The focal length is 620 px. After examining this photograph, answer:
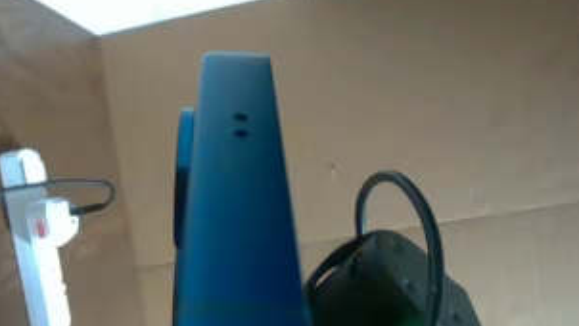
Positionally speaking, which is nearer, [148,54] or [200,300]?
[200,300]

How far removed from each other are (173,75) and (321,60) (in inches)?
9.56

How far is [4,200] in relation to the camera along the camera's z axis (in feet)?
2.055

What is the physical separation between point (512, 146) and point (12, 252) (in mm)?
746

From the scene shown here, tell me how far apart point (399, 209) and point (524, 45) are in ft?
1.008

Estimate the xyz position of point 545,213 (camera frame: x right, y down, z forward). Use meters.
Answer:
(0.389, 0.080, 1.007)

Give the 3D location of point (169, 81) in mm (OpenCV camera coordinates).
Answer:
(-202, -135, 1038)

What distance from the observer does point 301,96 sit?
102.2 centimetres

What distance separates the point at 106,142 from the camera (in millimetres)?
1004

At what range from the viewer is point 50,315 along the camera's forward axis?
63.7 centimetres

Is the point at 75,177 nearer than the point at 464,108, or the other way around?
the point at 75,177

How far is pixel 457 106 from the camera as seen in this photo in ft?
3.306

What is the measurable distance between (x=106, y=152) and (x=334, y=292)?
809mm

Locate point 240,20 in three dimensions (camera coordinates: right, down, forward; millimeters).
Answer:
(-83, -230, 1029)

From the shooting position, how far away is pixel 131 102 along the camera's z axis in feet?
3.416

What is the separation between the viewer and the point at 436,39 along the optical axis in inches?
39.60

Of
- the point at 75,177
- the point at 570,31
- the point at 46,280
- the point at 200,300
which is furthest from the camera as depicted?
the point at 570,31

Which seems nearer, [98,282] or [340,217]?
[98,282]

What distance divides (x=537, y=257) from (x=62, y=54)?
2.576ft

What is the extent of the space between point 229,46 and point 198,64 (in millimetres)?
59

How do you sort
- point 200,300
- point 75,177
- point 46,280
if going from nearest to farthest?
point 200,300 < point 46,280 < point 75,177

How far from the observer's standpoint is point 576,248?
3.305 ft

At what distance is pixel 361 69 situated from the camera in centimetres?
101.5
